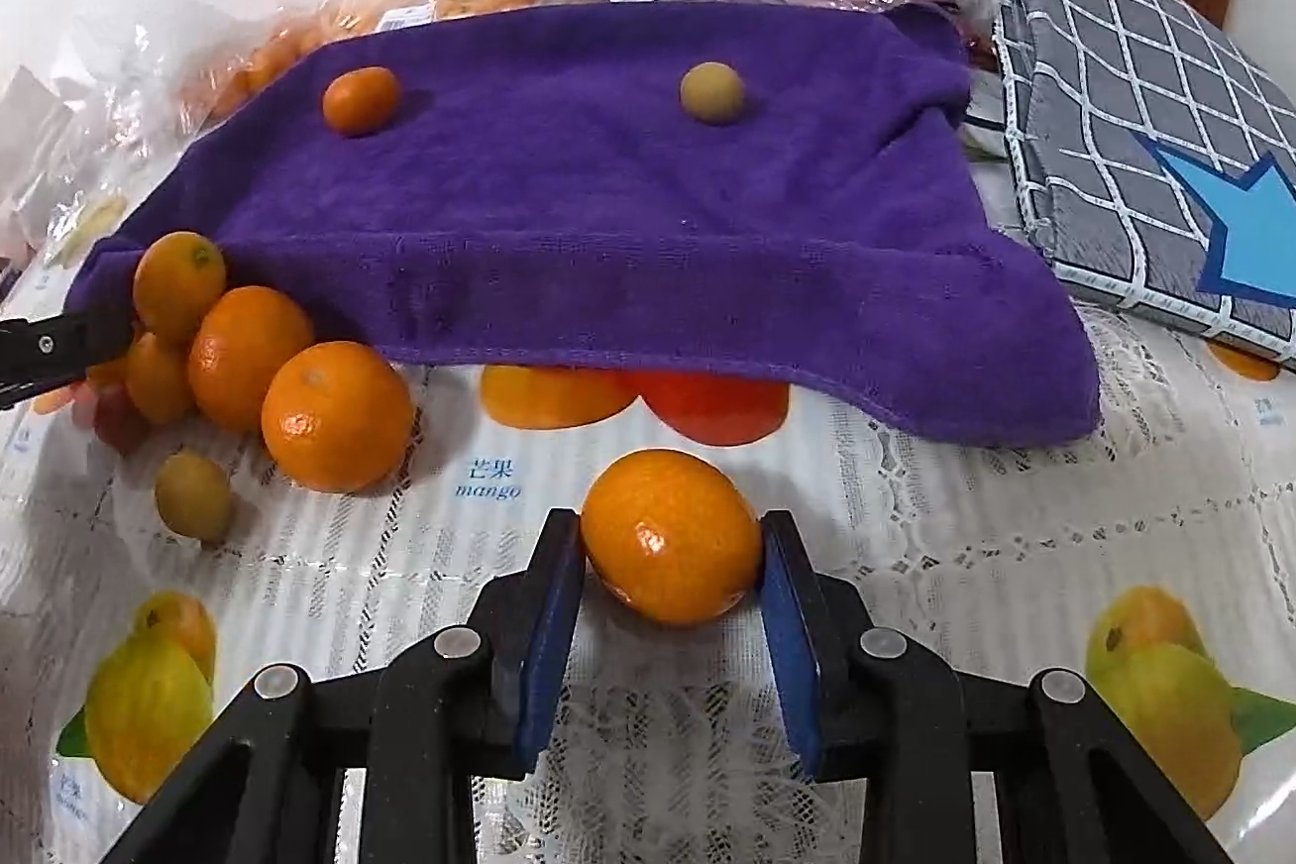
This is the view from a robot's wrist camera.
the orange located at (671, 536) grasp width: 0.03 m
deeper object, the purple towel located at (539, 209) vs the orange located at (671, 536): the purple towel
